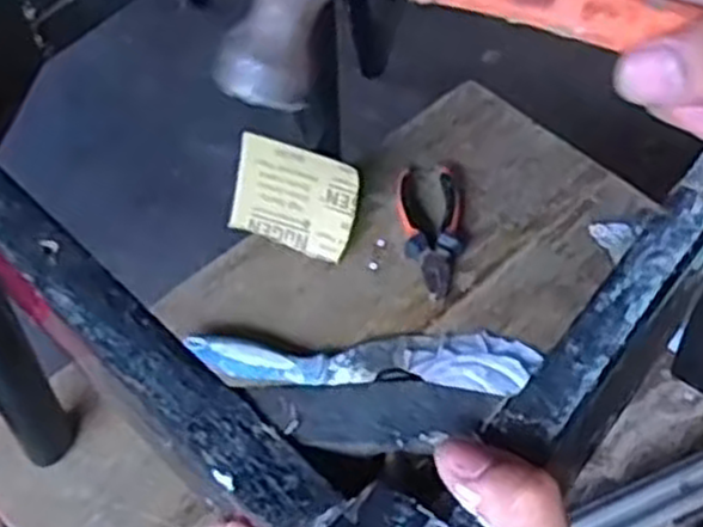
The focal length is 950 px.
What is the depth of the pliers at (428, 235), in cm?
88.9
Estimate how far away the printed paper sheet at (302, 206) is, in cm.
87.2
